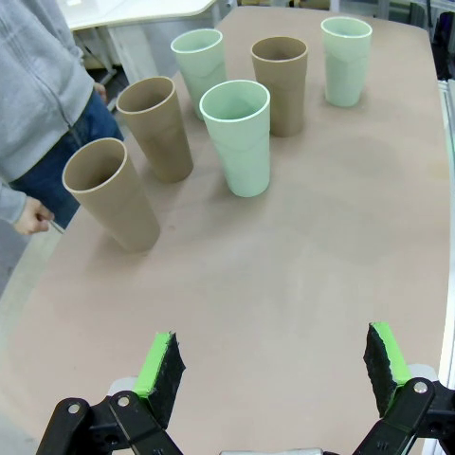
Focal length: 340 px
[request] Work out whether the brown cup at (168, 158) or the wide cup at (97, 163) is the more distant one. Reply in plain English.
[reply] The more distant is the brown cup.
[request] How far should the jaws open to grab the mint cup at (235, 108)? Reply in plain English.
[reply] Looks like 7.5 cm.
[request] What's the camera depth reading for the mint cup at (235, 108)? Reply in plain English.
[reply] About 46.1 cm from the camera.
